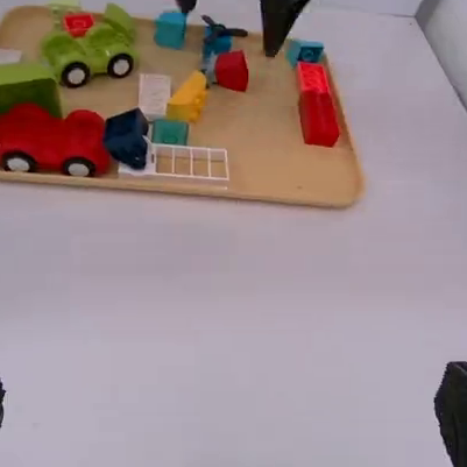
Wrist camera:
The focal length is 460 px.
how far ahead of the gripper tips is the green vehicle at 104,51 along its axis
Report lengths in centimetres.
42.9 centimetres

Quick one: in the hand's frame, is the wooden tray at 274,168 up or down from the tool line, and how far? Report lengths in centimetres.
down 7.2 centimetres

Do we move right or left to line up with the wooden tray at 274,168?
right

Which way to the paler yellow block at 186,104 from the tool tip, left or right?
left

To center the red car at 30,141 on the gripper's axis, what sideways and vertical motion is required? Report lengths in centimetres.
left 15.5 centimetres and down 2.8 centimetres

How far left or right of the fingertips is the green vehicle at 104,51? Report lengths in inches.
left 4.8 inches

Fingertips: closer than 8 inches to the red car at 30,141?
nope

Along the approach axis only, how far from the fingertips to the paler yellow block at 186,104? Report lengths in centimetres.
36.9 centimetres

